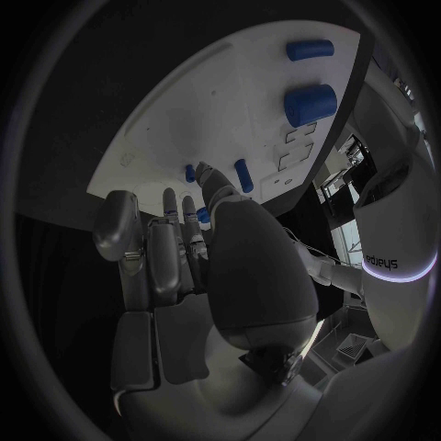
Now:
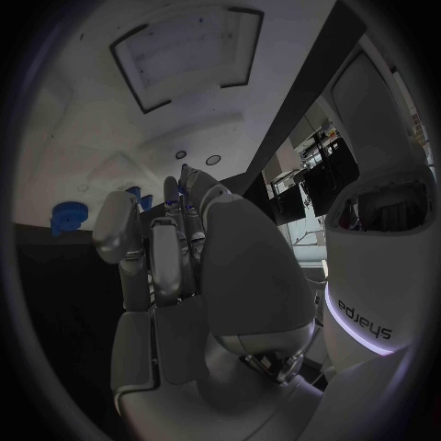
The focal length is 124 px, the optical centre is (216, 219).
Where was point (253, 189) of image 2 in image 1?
[306, 198]
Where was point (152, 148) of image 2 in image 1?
[267, 180]
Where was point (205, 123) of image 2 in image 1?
[289, 168]
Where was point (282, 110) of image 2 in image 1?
[320, 151]
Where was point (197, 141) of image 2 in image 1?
[284, 175]
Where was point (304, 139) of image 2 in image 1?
[345, 140]
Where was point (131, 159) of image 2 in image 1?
[257, 185]
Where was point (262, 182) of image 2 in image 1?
[313, 188]
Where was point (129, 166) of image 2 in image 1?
[254, 188]
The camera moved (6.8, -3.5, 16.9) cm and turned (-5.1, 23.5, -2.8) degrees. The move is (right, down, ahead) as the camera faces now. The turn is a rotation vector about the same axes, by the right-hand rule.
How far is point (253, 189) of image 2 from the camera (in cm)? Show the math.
Same point in image 1: (306, 198)
Lens distortion: too large to triangulate
Depth ~ 135.5 cm
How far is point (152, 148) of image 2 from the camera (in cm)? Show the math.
Same point in image 1: (267, 180)
Lens distortion: too large to triangulate
Depth ~ 10.5 cm
